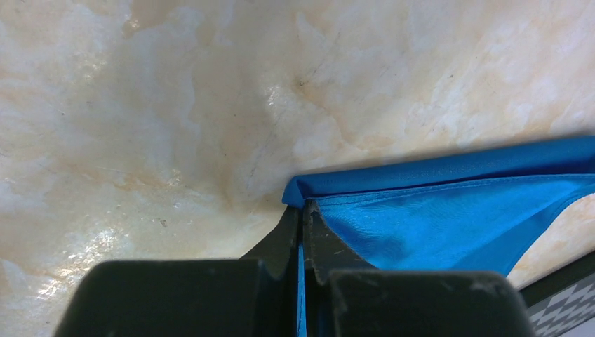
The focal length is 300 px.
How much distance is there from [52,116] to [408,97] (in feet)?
0.436

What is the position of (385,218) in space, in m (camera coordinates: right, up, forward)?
(0.049, -0.030, 0.179)

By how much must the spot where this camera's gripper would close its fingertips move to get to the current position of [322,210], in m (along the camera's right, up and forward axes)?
(0.010, -0.002, 0.007)

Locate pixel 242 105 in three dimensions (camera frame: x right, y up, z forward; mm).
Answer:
(-22, 23, 112)

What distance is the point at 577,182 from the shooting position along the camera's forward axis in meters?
0.212

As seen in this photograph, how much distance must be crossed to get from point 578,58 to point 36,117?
0.239m

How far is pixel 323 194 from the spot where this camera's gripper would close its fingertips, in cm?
1.2

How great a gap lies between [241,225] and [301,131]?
0.056 meters

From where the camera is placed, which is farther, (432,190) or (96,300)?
(432,190)

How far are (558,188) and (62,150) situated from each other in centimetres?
28.5

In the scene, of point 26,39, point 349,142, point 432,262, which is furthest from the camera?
point 432,262

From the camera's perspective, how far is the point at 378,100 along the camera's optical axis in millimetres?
131

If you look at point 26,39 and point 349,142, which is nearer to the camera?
point 26,39

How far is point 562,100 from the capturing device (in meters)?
0.174

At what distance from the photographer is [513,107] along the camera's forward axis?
0.536 feet

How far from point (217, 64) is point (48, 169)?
68 mm

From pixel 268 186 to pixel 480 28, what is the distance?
113mm

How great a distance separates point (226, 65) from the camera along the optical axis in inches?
3.99

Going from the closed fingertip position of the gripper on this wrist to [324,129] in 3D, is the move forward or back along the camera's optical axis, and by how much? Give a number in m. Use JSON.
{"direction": "back", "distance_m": 0.019}

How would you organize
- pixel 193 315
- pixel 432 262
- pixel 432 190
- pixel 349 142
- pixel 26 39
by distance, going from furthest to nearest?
pixel 432 262, pixel 432 190, pixel 349 142, pixel 26 39, pixel 193 315

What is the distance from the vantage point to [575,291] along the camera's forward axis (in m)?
0.390

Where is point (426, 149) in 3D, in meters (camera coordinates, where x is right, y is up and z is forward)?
(0.066, 0.010, 0.160)

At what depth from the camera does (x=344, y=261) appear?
7.9cm

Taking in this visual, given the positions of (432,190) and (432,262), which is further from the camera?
(432,262)

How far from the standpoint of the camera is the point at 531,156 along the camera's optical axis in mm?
186

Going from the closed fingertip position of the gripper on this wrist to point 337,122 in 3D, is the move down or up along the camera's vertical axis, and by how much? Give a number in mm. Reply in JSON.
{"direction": "up", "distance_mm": 39}

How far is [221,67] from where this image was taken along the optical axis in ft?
0.332
